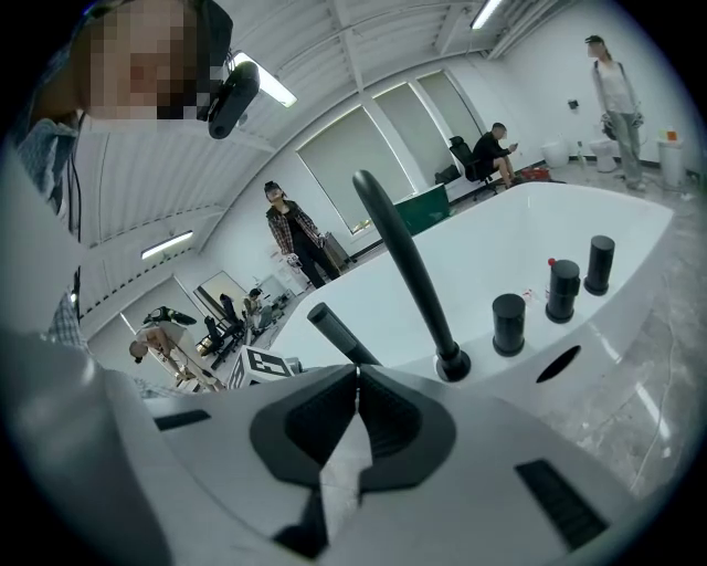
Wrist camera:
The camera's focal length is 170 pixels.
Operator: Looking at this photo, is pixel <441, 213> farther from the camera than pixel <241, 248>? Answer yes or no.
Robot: No.
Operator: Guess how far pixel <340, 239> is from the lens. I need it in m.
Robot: The camera is 3.47 m from pixel <340, 239>.
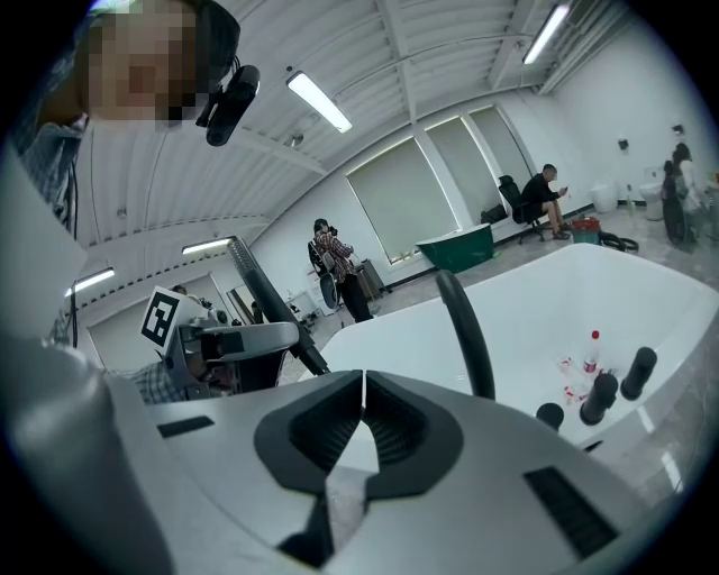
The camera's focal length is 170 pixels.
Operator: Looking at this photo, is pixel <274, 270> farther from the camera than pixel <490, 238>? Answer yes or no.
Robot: Yes.
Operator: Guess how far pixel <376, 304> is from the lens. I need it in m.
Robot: The camera is 3.03 m from pixel <376, 304>.
